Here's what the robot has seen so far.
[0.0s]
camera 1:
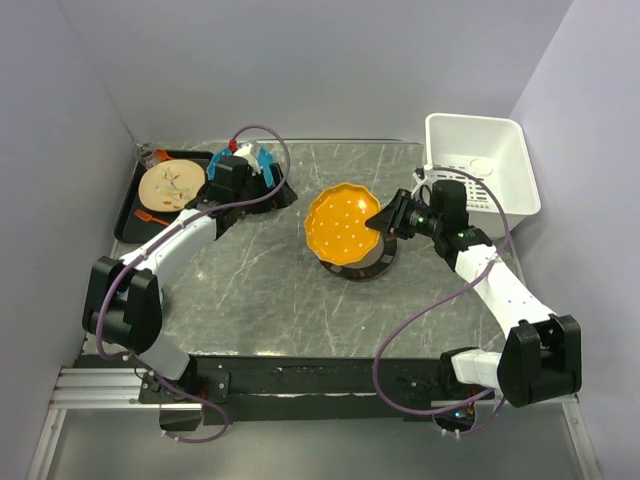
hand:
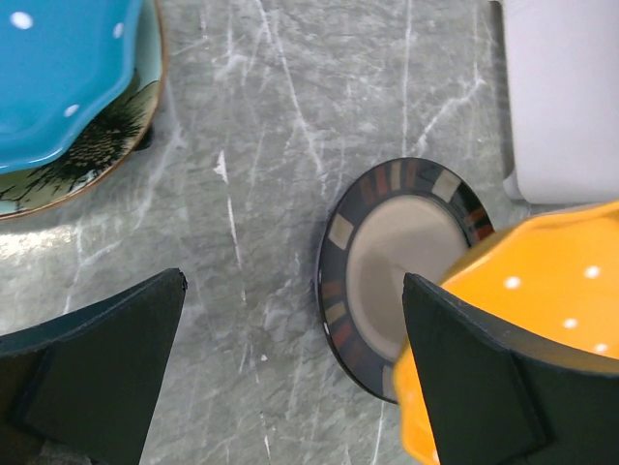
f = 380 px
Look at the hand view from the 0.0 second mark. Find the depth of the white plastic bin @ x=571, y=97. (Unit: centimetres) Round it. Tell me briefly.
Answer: Depth: 39 cm.
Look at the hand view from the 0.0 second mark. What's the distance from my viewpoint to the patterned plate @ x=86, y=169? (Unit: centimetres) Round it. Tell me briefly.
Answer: Somewhere near 20 cm.
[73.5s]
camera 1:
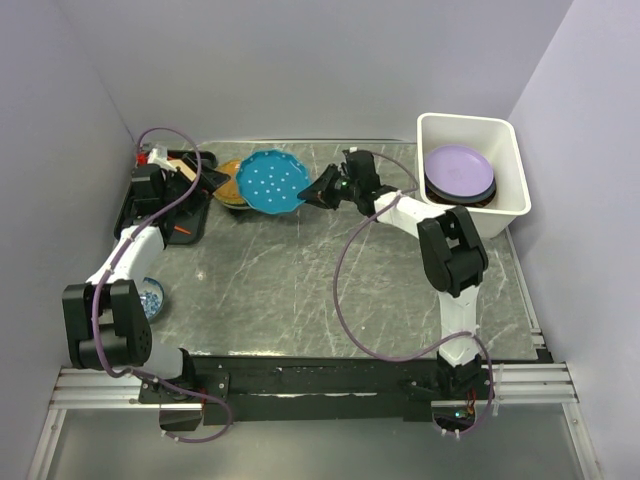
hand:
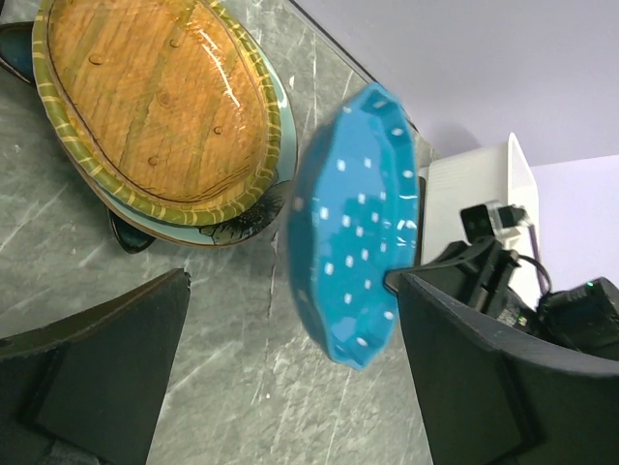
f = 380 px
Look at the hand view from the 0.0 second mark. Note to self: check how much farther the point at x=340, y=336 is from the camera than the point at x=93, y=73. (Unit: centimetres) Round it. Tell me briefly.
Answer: The point at x=340, y=336 is farther by 12 cm.
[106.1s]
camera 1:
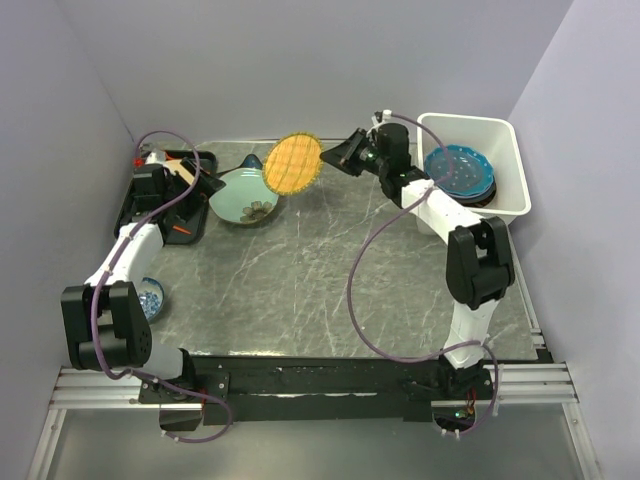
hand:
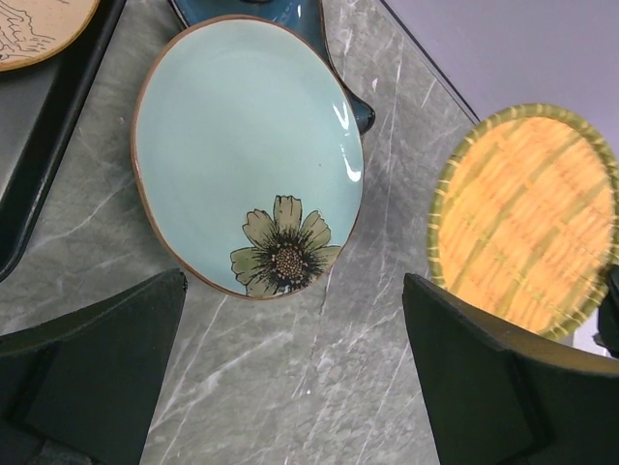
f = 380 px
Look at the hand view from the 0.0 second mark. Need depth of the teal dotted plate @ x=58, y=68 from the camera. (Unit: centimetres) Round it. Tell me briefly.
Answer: About 18 cm.
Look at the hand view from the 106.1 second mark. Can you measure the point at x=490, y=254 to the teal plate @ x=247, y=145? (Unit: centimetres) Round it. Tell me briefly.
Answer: It comes to 19 cm.
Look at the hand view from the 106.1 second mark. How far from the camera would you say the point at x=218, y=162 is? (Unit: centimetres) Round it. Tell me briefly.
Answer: I'd estimate 26 cm.
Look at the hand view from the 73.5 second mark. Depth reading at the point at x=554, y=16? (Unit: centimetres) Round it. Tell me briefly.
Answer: I'd say 47 cm.
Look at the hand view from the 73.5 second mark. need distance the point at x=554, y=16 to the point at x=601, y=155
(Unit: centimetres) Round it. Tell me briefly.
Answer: Approximately 46 cm.
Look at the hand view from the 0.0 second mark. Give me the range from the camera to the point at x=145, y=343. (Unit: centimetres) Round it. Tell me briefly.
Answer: Roughly 11 cm from the viewpoint.
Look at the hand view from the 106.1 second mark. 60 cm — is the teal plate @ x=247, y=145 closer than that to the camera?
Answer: yes
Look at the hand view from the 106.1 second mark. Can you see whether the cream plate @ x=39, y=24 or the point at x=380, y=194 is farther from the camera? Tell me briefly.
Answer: The point at x=380, y=194 sits farther back.
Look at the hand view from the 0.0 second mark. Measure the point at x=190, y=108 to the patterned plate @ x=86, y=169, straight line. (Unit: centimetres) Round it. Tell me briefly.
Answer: Somewhere around 12 cm.
